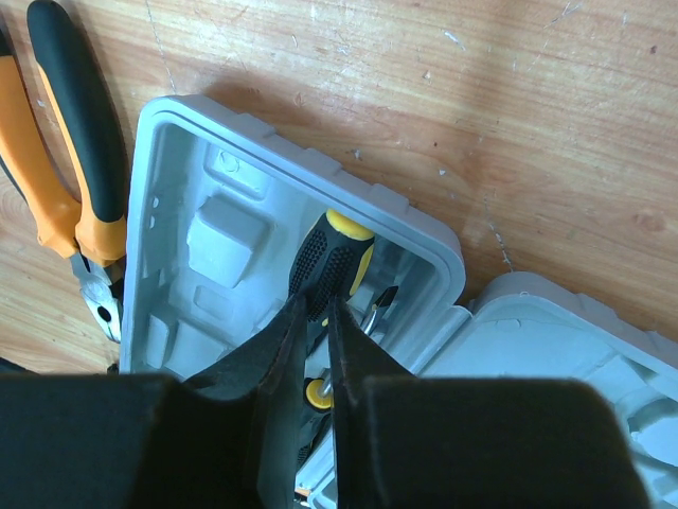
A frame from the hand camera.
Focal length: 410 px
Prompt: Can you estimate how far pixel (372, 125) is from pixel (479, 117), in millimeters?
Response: Straight line: 34 mm.

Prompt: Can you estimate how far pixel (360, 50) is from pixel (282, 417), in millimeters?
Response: Straight line: 105 mm.

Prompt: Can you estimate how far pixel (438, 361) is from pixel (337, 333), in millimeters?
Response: Straight line: 72 mm.

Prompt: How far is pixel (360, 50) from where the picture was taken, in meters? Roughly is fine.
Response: It's about 0.12 m away.

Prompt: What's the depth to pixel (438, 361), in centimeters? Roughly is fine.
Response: It's roughly 16 cm from the lens.

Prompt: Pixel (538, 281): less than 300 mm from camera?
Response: yes

